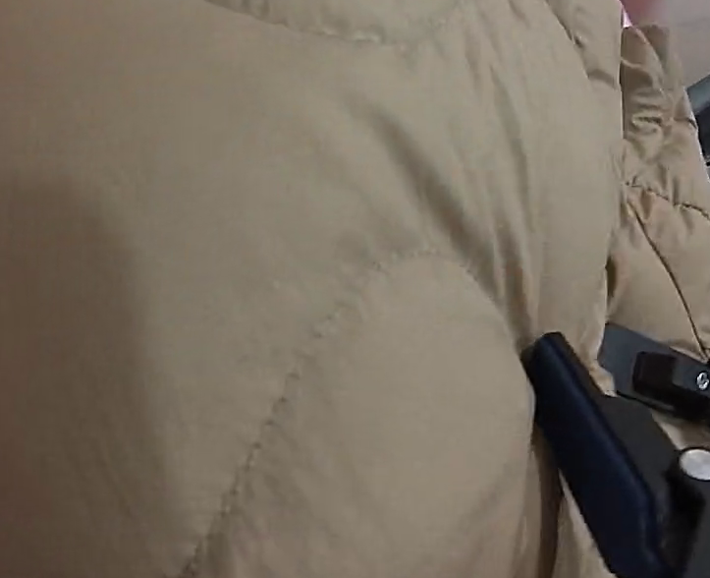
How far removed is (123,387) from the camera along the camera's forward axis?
58 millimetres

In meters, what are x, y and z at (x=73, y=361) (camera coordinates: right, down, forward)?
(-0.028, 0.008, 0.057)

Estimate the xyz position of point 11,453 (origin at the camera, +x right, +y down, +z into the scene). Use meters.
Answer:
(-0.035, 0.019, 0.055)

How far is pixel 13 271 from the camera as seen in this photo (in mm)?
58

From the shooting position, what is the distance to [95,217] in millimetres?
60

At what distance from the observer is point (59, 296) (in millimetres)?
58

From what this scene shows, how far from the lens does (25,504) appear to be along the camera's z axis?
5.4 cm

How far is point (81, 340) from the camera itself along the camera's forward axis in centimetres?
5.8

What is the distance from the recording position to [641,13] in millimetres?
992

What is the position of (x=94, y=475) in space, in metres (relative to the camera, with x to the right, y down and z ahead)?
(-0.026, 0.020, 0.056)

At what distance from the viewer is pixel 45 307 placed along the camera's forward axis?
0.058 meters

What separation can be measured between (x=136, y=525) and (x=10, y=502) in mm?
14

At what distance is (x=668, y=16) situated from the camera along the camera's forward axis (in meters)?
0.995
